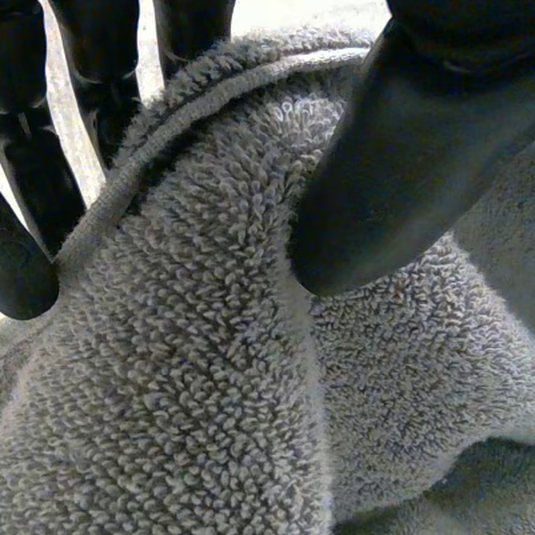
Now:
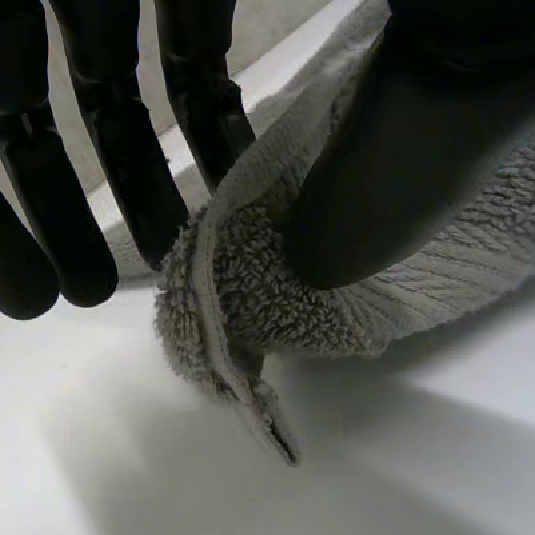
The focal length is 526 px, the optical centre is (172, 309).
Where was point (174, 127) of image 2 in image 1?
hidden
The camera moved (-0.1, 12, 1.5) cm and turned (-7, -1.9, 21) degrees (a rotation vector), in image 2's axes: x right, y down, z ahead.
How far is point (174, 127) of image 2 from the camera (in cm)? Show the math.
In image 1: hidden, so can't triangulate
Depth by eye ≈ 68.2 cm
